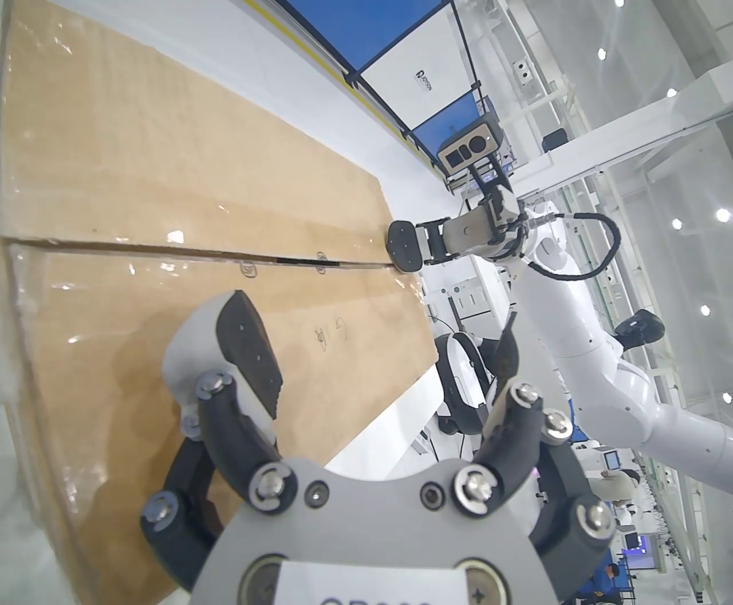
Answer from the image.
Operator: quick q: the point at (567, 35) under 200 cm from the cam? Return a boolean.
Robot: false
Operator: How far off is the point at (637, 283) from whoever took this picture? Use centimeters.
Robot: 472.0 cm
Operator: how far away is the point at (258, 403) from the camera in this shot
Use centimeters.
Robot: 8.9 cm
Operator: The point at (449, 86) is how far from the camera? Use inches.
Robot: 113.3 in
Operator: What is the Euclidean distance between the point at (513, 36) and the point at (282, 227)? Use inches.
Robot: 249.6 in
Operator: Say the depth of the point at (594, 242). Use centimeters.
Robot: 517.1 cm
